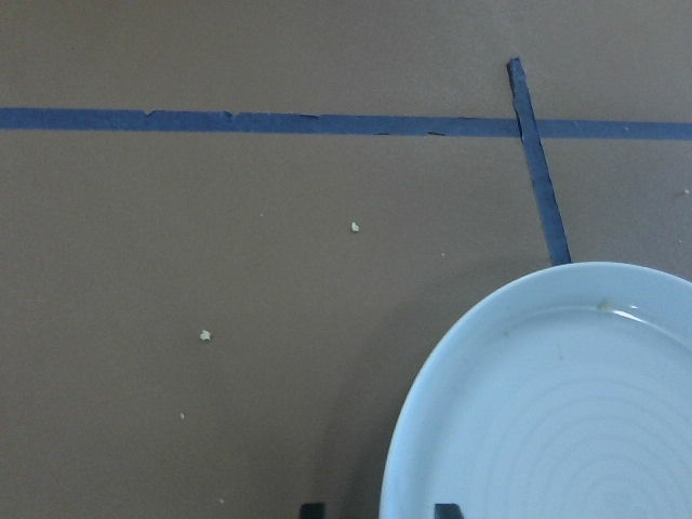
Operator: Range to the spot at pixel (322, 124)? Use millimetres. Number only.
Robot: 217
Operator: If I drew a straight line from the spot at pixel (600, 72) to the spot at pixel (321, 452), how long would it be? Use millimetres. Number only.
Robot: 231
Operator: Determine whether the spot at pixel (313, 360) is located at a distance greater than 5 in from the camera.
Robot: yes
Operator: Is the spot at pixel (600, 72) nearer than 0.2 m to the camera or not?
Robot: no
